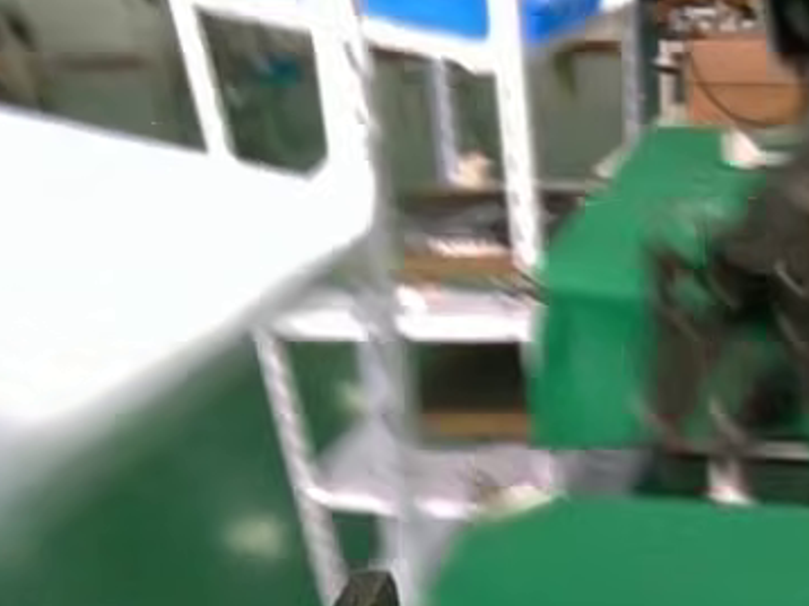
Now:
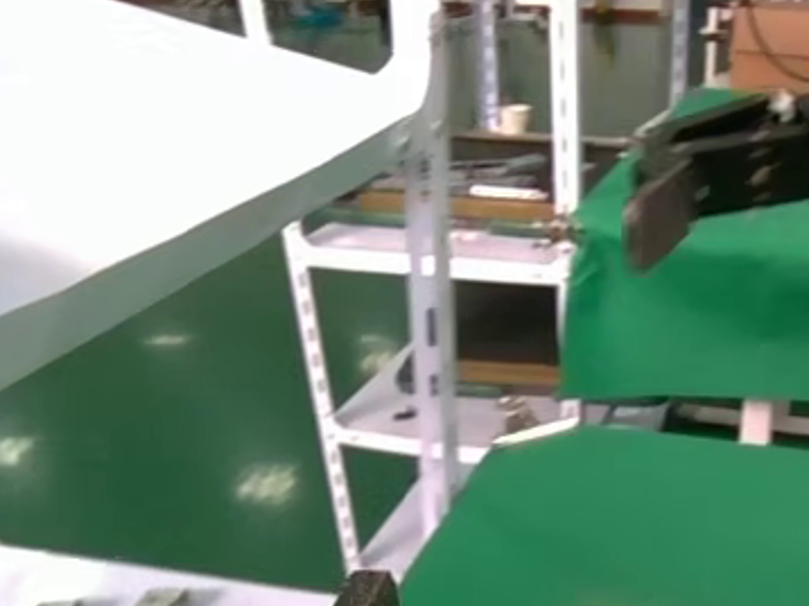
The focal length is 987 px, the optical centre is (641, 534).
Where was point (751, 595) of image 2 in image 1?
out of view
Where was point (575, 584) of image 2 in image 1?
out of view
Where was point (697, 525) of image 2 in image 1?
[666, 597]
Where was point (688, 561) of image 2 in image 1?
out of view
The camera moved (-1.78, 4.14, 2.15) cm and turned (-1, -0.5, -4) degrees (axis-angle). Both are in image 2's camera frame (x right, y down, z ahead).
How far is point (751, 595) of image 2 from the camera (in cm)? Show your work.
In image 1: out of view, so can't triangulate
Depth by eye ≈ 65.1 cm
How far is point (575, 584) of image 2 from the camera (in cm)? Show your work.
In image 1: out of view, so can't triangulate
Depth by eye ≈ 65.0 cm
